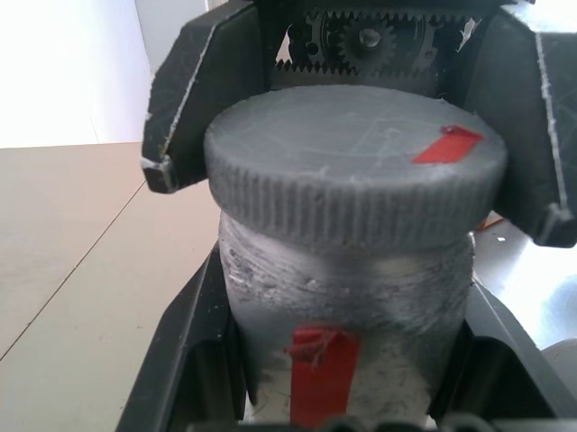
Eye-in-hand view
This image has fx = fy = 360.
Question: What's the camera depth reading for the jar at x=348, y=311? Roughly is fine.
Answer: 5 cm

Question: The spot at pixel x=231, y=394 vs the spot at pixel x=274, y=74, which is nearer the lens?
Answer: the spot at pixel x=231, y=394

Question: Is the spot at pixel x=296, y=398 or is the spot at pixel x=13, y=301 the farther one from the camera?
Answer: the spot at pixel x=13, y=301

Question: From this vantage point, how far off is the spot at pixel x=99, y=324? Roughly is fine.
Answer: 30 cm

Question: Depth-wise, which is further back, the spot at pixel x=456, y=74 or the spot at pixel x=344, y=411?
Answer: the spot at pixel x=456, y=74

Question: I want to know how far the jar at x=348, y=311 is from the spot at pixel x=296, y=398. Roughly is fine.
Answer: 2 cm

